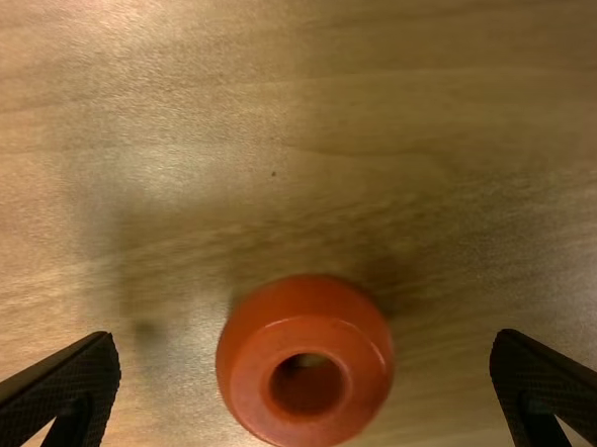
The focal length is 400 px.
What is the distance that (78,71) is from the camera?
0.285 feet

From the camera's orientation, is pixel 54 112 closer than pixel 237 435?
Yes

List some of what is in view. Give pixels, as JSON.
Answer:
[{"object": "orange ring", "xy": [307, 362]}]

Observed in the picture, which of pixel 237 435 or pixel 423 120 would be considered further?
pixel 237 435

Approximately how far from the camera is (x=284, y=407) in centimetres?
9.3

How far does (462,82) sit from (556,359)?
6.1cm

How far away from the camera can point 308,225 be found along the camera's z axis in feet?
0.326

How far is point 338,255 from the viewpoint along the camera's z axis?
0.102m

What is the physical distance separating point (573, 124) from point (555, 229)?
0.087ft

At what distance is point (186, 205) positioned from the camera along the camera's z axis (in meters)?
0.097

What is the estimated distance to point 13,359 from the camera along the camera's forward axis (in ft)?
0.352

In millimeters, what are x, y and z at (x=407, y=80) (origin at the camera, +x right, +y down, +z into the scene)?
(25, -33, 90)

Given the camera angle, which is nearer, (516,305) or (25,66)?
(25,66)

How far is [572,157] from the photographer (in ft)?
0.318

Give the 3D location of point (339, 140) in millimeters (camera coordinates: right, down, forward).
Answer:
(10, -20, 94)

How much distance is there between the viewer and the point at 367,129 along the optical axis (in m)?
0.093

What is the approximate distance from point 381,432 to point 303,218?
0.234 ft

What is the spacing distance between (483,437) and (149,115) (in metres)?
0.132
